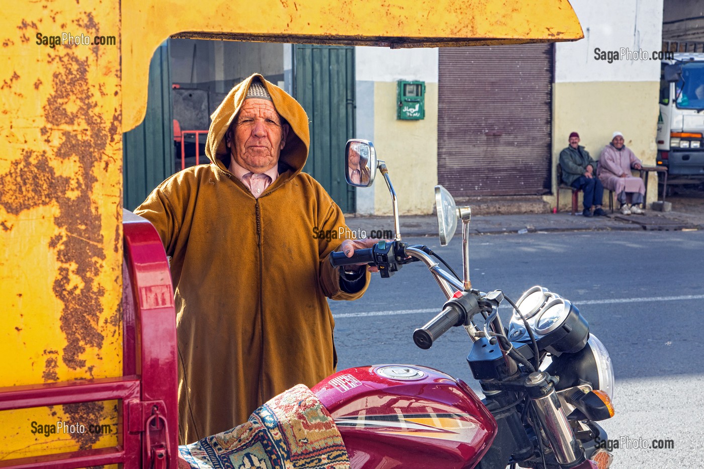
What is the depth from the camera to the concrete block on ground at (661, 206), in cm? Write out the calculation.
Edge pixels: (650, 205), (671, 207)
Physical span across the view ≈ 38.5 cm
Span in pixels = √((671 - 650)² + (207 - 205)²) = 21 px
Focal length ≈ 780 px
Depth = focal length × physical span / span in pixels = 780 × 38.5 / 21 = 1430.0 cm
